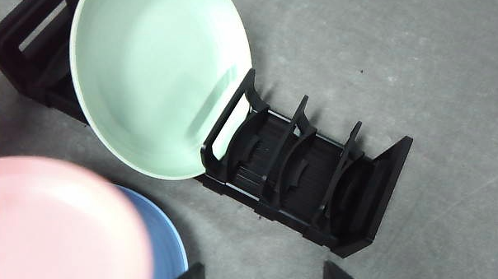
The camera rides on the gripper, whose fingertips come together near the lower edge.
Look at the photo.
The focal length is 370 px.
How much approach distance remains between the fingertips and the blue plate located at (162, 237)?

21.4 cm

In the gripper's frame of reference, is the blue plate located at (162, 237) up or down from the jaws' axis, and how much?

down 10.5 cm

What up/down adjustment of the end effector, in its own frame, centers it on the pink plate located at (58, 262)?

down 8.9 cm

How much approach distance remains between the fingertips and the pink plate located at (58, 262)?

14.6 cm

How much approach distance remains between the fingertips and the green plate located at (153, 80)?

26.0 cm

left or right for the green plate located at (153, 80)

left

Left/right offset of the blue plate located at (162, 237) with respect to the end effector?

left 9.7 cm

